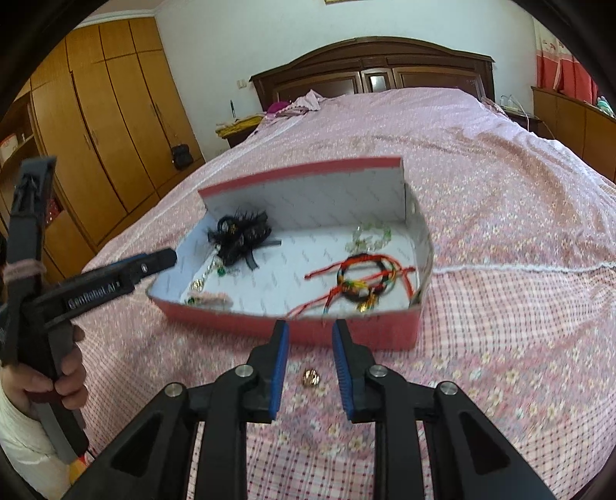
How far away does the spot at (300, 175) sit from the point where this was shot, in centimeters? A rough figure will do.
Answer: Approximately 25 cm.
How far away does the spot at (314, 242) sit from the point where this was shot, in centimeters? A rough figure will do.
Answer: Approximately 28 cm.
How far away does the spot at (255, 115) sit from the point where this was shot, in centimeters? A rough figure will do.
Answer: Approximately 157 cm.
